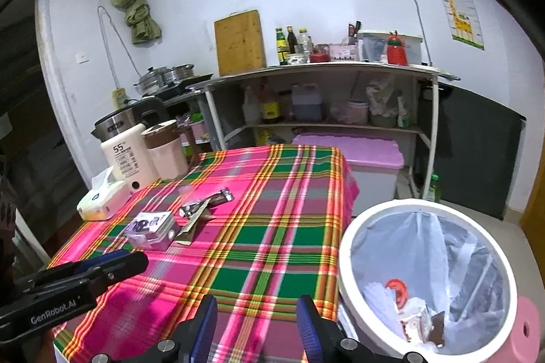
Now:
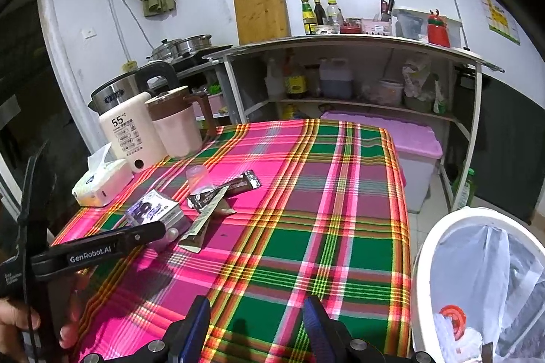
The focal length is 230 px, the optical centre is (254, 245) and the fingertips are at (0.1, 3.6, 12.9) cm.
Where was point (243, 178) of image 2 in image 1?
[221, 193]
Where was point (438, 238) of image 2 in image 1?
[363, 223]
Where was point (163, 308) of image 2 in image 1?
[166, 281]
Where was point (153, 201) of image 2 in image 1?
[149, 217]
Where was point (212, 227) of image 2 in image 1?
[199, 228]
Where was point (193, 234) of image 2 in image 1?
[186, 231]
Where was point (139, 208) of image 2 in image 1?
[137, 224]
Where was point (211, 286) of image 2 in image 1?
[199, 264]
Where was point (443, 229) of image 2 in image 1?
[368, 216]
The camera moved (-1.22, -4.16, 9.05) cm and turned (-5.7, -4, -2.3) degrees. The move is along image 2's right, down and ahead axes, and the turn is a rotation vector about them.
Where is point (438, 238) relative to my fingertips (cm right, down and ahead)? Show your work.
Match in image 1: (363, 223)
Lens distortion: too large to triangulate
Estimated depth ≈ 15.6 cm
Right of the camera ≈ 16.4 cm
Down from the camera ≈ -0.6 cm
From the fingertips = (right, down, depth) − fingertips = (16.4, -0.6, 15.6) − (0.1, 3.6, 12.9) = (16.3, -4.2, 2.7) cm
Would closing now pinch that exact spot? no
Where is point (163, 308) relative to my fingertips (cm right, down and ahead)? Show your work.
Match in image 1: (166, 281)
Lens distortion: small
Corrected for the turn = (166, 281) rotated by (5.7, 4, 2.3) degrees = (184, 254)
Disparity in y = 254 − 308 = -54 px
Pixels from centre = 254 − 245 = 9 px
Depth = (focal length × move down − pixels from centre × move ahead) / disparity = (230 × (-4.16) − 9 × 9.05) / (-54) = (-956.8 − 81.45) / (-54) = -1038.25 / (-54) = 19.2 cm
Right of the camera ≈ -8.3 cm
Down from the camera ≈ 5.8 cm
From the fingertips = (right, down, depth) − fingertips = (-8.3, 5.8, 19.2) − (0.1, 3.6, 12.9) = (-8.4, 2.2, 6.3) cm
Would closing now pinch that exact spot? no
